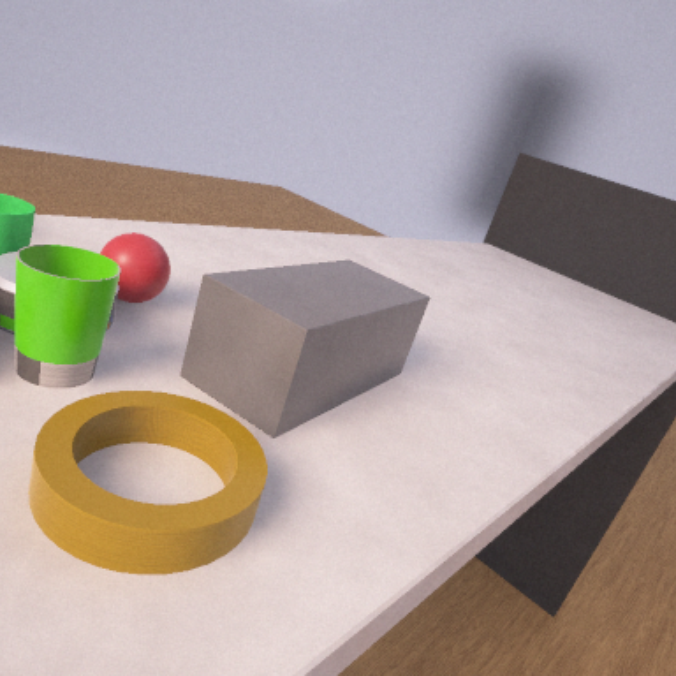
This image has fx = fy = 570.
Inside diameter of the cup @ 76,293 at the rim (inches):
2
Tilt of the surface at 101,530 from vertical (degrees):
0
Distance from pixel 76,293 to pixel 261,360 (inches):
4
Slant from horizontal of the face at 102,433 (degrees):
90
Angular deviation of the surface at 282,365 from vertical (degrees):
0
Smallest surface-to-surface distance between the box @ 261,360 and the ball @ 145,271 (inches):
3
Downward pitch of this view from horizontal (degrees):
21
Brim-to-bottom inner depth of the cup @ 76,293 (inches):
3
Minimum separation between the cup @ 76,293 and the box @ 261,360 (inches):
2
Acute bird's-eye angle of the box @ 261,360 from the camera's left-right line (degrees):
57
